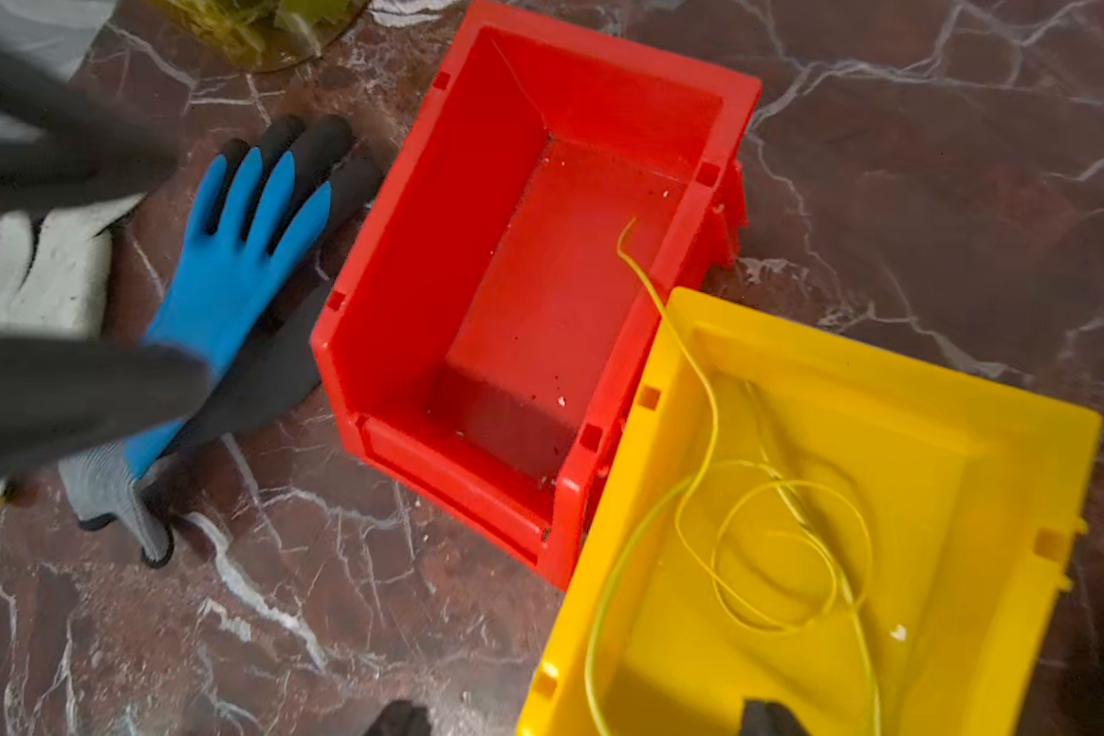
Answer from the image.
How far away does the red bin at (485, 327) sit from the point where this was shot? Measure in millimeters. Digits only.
308

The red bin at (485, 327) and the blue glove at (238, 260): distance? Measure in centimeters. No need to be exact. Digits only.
14

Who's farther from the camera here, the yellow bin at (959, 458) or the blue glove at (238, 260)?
blue glove

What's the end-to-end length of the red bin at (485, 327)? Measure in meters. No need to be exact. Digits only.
0.19

